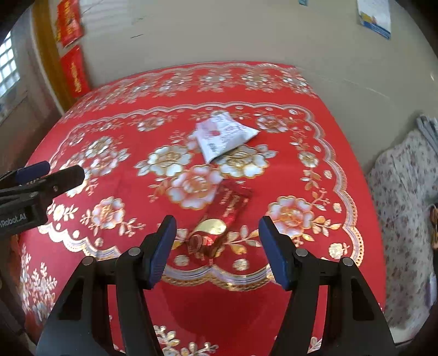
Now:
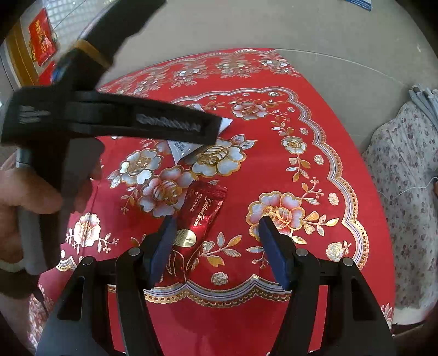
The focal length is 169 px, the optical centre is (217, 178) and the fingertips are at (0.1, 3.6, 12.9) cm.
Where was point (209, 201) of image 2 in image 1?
[237, 198]
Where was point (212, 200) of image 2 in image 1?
[240, 196]
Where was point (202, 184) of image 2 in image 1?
[230, 182]
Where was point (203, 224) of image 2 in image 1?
[231, 216]
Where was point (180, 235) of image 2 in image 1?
[209, 224]
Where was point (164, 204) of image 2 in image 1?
[194, 196]
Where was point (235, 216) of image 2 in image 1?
[257, 212]
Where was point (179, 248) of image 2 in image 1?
[208, 235]
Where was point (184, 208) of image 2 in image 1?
[214, 201]
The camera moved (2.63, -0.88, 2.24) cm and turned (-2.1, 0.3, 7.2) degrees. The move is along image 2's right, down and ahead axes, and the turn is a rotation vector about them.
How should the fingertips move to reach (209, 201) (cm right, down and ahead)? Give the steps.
Match in image 1: (237, 198)
Lens distortion: small
Corrected for the turn = (237, 198) rotated by (2.1, -0.3, -7.2) degrees = (238, 189)
Disparity in x = 238 - 209 = 29 px
Pixels from centre = 238 - 217 = 21 px
Depth = (focal length * move right - pixels from centre * move ahead) / disparity = (169 * 2.63 - 21 * 2.24) / 29 = (444.47 - 47.04) / 29 = 397.43 / 29 = 13.7 cm
Right of the camera = (x - centre x) * depth / focal length = (209 - 217) * 13.7 / 169 = -0.6 cm
Down from the camera = (y - centre y) * depth / focal length = (201 - 178) * 13.7 / 169 = 1.9 cm
Offset = (right, down, depth) - fingertips = (-0.6, 1.9, 13.7) - (0.1, 3.6, 12.9) = (-0.7, -1.7, 0.8) cm
Between the fingers? maybe
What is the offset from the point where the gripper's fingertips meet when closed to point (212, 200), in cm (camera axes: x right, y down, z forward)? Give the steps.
Match in image 1: (240, 196)
Lens distortion: small
Corrected for the turn = (240, 196) rotated by (2.1, -0.3, -7.2) degrees = (241, 187)
Disparity in x = 241 - 212 = 29 px
Pixels from centre = 241 - 217 = 24 px
Depth = (focal length * move right - pixels from centre * move ahead) / disparity = (169 * 2.63 - 24 * 2.24) / 29 = (444.47 - 53.76) / 29 = 390.71 / 29 = 13.5 cm
Right of the camera = (x - centre x) * depth / focal length = (212 - 217) * 13.5 / 169 = -0.4 cm
Down from the camera = (y - centre y) * depth / focal length = (200 - 178) * 13.5 / 169 = 1.8 cm
Offset = (right, down, depth) - fingertips = (-0.4, 1.8, 13.5) - (0.1, 3.6, 12.9) = (-0.5, -1.8, 0.6) cm
Between the fingers? maybe
